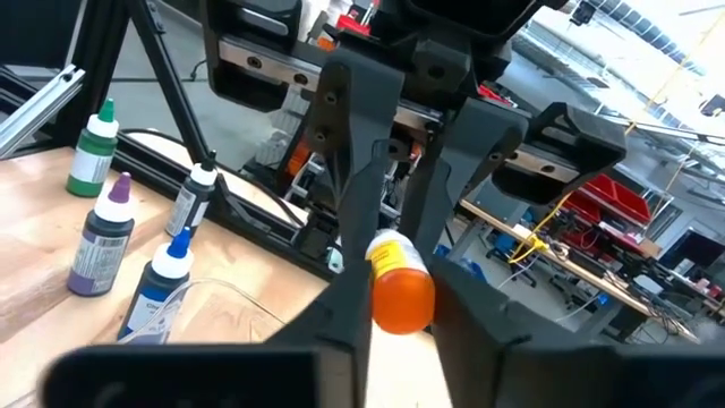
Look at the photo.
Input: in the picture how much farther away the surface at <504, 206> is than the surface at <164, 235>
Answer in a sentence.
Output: The camera's distance to the surface at <504, 206> is greater than its distance to the surface at <164, 235> by 163.9 centimetres.
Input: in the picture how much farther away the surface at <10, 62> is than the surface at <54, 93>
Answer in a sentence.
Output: The camera's distance to the surface at <10, 62> is greater than its distance to the surface at <54, 93> by 186.0 centimetres.
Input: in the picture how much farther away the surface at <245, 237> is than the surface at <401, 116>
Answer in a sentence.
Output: The camera's distance to the surface at <245, 237> is greater than its distance to the surface at <401, 116> by 35.8 centimetres.
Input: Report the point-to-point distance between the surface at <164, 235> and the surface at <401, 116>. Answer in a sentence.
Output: The actual distance between the surface at <164, 235> and the surface at <401, 116> is close to 38.8 centimetres.
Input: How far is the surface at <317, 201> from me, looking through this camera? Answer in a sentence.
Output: The camera is separated from the surface at <317, 201> by 50.8 centimetres.
